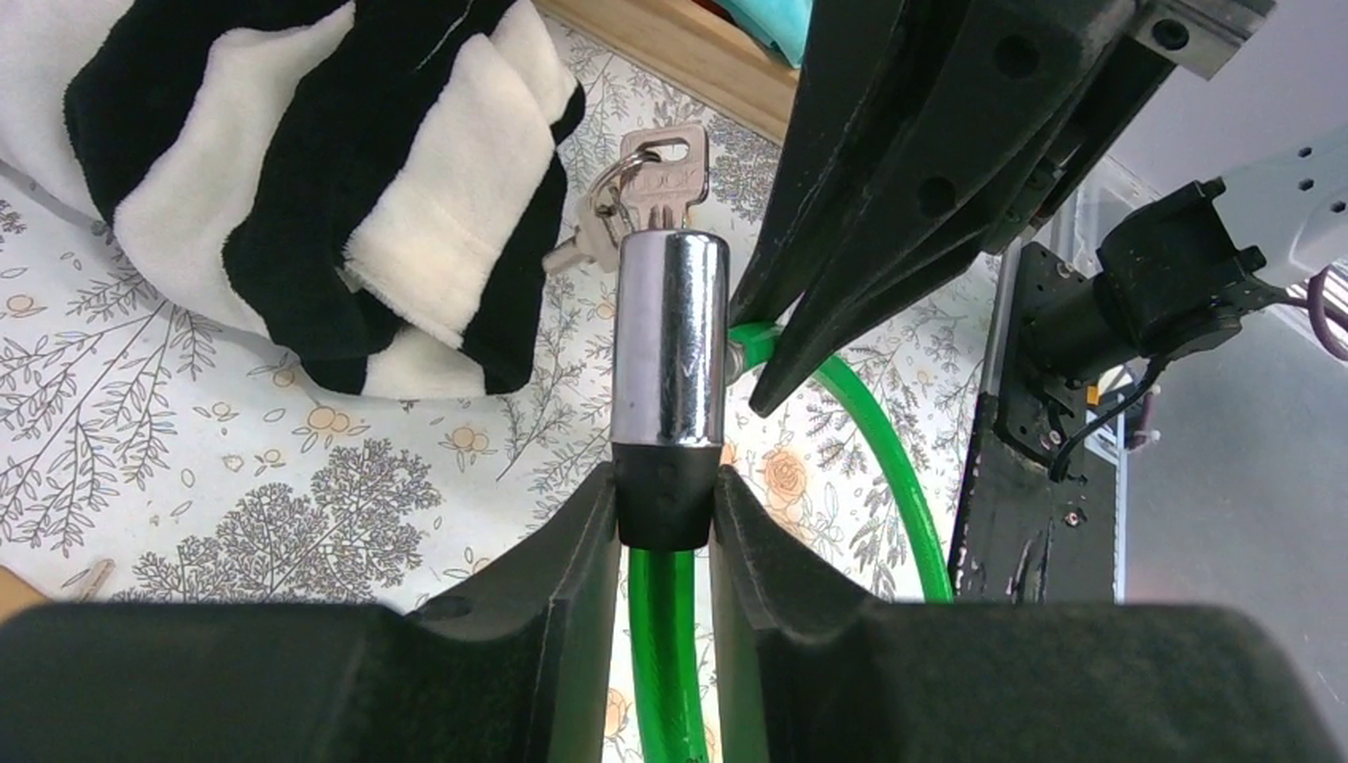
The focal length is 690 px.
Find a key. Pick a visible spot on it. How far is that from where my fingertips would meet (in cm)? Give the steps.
Where the fingertips would meet: at (667, 475), depth ≈ 14.9 cm
Key: at (666, 186), depth ≈ 13.3 cm
Ahead = object depth - fingertip depth = 13.3 - 14.9 = -1.6 cm
Right of the fingertips ≈ 0.0 cm
Down from the fingertips ≈ -5.8 cm
Total distance = √(ahead² + right² + down²) = √((-1.6)² + 0.0² + (-5.8)²) = 6.0 cm
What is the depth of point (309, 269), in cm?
26.2
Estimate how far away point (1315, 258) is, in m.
0.352
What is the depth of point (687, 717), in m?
0.132
